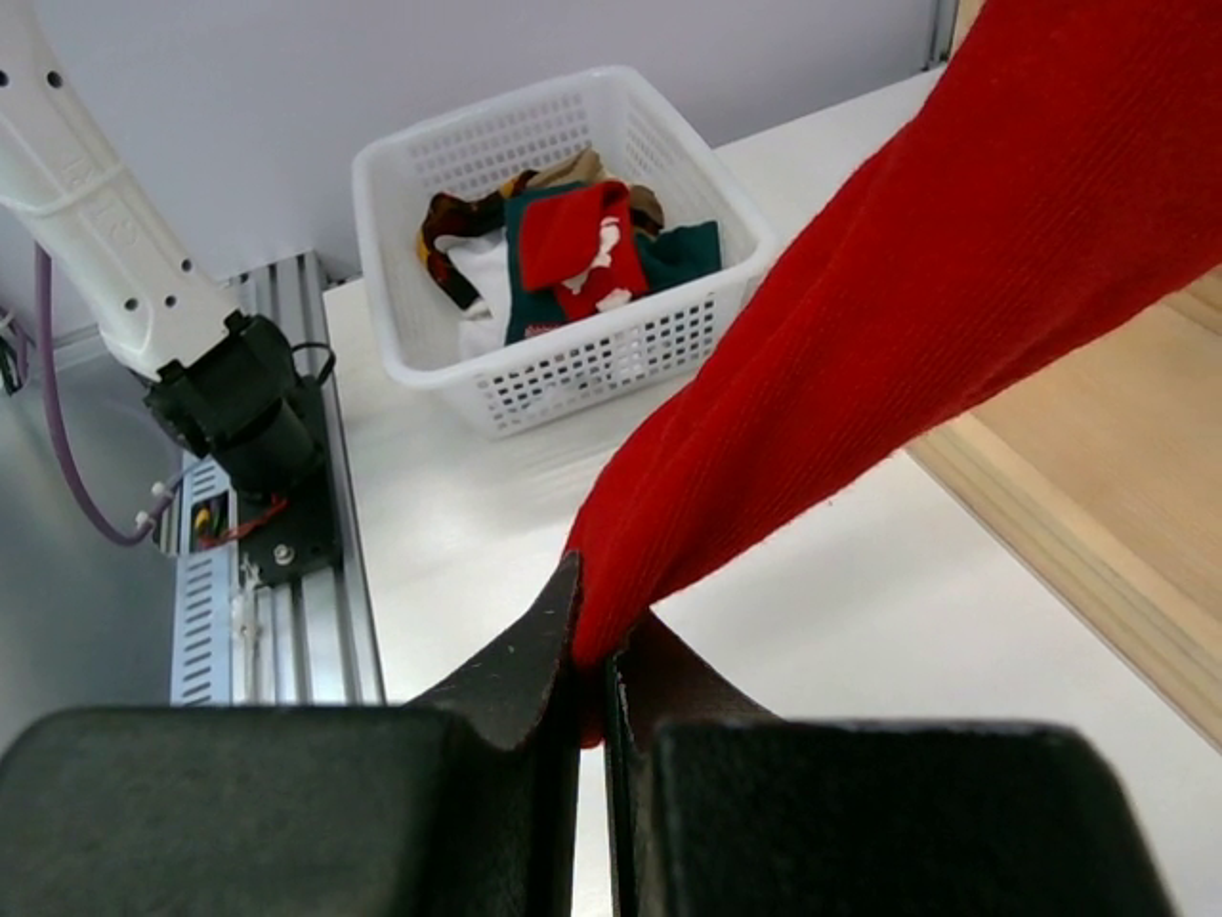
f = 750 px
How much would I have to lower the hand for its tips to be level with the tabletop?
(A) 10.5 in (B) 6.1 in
(A) 10.5 in

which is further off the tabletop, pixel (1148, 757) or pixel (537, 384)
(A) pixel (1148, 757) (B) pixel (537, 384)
(B) pixel (537, 384)

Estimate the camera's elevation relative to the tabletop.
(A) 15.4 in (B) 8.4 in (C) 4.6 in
(A) 15.4 in

